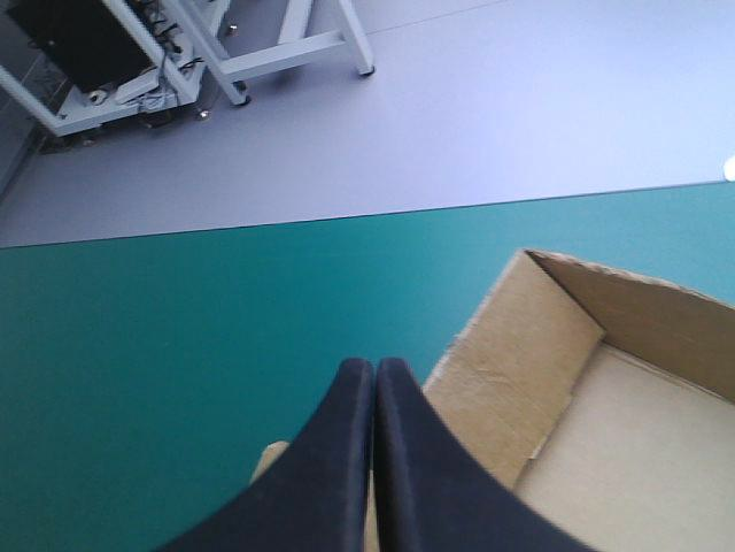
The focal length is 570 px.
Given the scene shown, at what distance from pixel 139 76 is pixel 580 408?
2.269 m

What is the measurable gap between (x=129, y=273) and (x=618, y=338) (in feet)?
1.994

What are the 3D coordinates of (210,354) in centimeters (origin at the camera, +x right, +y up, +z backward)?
(-17.4, -11.8, -63.6)

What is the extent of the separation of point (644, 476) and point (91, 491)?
1.704 ft

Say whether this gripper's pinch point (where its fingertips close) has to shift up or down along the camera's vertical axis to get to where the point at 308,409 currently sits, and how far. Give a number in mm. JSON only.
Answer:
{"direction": "down", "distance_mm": 123}

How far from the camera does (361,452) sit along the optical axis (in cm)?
8.5

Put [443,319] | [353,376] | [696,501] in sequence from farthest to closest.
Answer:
[443,319], [696,501], [353,376]

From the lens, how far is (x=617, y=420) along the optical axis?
0.446 metres

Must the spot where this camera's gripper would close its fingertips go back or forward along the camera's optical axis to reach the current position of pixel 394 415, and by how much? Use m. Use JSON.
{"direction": "back", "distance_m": 0.029}

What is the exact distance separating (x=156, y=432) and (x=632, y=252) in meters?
0.507

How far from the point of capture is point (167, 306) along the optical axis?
0.705 m

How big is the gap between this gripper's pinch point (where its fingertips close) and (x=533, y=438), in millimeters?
368

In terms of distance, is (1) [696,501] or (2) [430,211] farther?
(2) [430,211]

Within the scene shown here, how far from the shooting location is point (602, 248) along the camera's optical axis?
0.539 m

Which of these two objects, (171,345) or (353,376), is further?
(171,345)

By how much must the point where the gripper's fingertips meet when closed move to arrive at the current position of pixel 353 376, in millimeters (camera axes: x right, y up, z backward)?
(-4, 8, 15)

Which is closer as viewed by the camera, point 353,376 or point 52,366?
point 353,376

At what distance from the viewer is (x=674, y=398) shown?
44.1 centimetres

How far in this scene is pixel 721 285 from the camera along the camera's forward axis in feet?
1.577

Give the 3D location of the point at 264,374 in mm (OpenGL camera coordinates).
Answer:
(-106, -131, -594)

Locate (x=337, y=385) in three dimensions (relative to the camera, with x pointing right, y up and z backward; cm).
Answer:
(-0.5, -2.5, -10.4)

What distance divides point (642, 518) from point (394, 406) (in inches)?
15.61

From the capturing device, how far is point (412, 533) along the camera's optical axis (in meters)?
0.063

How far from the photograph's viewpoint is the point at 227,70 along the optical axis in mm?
2222

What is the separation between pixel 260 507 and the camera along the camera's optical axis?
68 millimetres

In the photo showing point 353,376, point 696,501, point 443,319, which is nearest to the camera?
point 353,376

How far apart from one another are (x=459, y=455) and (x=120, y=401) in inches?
25.42
